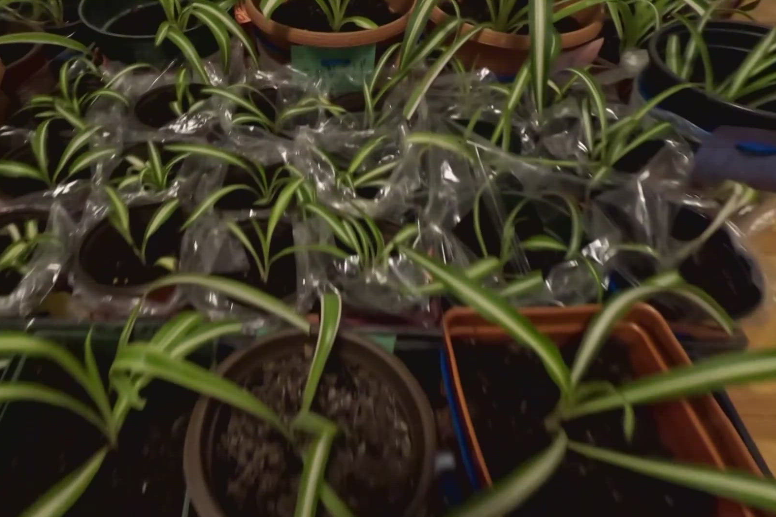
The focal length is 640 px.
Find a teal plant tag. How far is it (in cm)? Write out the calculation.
Pixel: (336, 65)
Opposite edges: (291, 59), (373, 69)
Size in pixels = √((373 - 291)² + (69 - 59)²) = 83 px
Physical size ≈ 6.7 cm
Distance = focal length × physical size / size in pixels = 640 × 6.7 / 83 = 51.7 cm
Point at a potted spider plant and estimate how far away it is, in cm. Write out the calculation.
Pixel: (302, 419)
Opposite edges: (114, 363), (430, 473)
Size in pixels = √((430 - 114)² + (473 - 363)²) = 335 px
Physical size ≈ 14.8 cm
Distance = focal length × physical size / size in pixels = 640 × 14.8 / 335 = 28.3 cm
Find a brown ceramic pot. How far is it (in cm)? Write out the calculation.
Pixel: (647, 357)
Opposite edges: (452, 309), (762, 475)
Size in pixels = √((762 - 452)² + (475 - 309)²) = 352 px
Physical size ≈ 17.1 cm
Distance = focal length × physical size / size in pixels = 640 × 17.1 / 352 = 31.1 cm
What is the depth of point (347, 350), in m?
0.306
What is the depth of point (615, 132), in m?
0.431
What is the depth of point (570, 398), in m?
0.274
